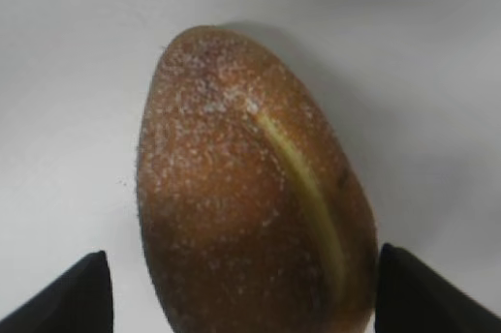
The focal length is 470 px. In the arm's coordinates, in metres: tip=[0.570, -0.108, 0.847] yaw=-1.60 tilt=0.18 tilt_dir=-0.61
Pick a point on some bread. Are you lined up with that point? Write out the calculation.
Bread: pixel (247, 228)
Spot straight below the gripper: (244, 281)
Error right in the picture ≈ 0.001 m
Error up in the picture ≈ 0.015 m
Picture right, in the arm's axes = (cos(yaw), sin(yaw)) = (cos(-1.60), sin(-1.60)) = (-0.029, -1.000)
Picture up, in the arm's axes = (-sin(yaw), cos(yaw)) = (1.000, -0.029)
Move = error right · picture right + error up · picture up = 0.001 · (-0.029, -1.000) + 0.015 · (1.000, -0.029) = (0.015, -0.001) m
Target = tip + move = (0.570, -0.108) + (0.015, -0.001) = (0.585, -0.109) m
Distance to move = √(0.015² + (-0.001)²) = 0.015 m
Lined up (within 0.02 m)? 0.015 < 0.02, so yes
